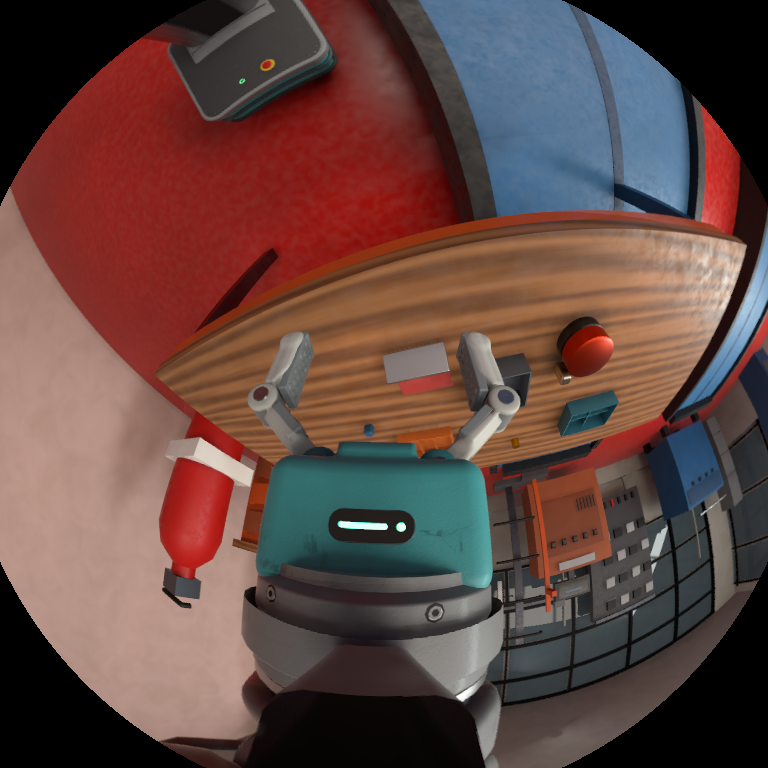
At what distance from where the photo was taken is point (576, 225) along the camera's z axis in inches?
10.05

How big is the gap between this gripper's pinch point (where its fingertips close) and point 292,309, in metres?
0.33

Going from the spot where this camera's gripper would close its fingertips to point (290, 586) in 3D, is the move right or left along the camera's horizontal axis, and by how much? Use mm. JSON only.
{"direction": "left", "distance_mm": 18}

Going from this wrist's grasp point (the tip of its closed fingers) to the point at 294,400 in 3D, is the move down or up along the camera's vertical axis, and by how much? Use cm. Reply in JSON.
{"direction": "down", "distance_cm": 2.7}

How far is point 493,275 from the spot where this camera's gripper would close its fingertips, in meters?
0.30

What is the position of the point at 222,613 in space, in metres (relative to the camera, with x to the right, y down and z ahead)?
(-2.061, 2.929, 1.822)

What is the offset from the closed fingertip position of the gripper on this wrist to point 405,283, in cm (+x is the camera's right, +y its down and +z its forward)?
(3.1, -12.7, 23.5)

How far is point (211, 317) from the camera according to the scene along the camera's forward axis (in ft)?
2.26

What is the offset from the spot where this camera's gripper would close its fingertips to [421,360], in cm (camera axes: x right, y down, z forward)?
(6.5, -2.1, 32.2)

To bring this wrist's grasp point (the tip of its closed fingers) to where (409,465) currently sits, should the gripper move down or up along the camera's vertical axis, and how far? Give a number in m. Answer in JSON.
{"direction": "down", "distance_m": 0.040}

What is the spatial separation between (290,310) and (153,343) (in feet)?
7.07

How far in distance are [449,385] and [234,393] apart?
52.9cm

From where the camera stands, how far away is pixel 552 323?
0.39 m

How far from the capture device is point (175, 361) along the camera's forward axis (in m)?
0.49

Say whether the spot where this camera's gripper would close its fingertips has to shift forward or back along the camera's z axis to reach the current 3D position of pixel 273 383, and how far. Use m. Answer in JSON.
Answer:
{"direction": "back", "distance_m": 0.024}

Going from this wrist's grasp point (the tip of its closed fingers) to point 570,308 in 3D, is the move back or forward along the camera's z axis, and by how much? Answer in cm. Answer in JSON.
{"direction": "forward", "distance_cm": 23.7}

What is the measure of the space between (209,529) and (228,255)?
1528 millimetres

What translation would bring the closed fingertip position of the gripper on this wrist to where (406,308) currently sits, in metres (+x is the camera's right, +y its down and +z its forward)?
(0.035, -0.099, 0.270)

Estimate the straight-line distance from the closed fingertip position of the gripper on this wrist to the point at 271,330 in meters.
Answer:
0.38

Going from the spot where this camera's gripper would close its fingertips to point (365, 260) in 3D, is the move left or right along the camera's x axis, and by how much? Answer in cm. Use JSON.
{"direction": "left", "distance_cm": 2.9}
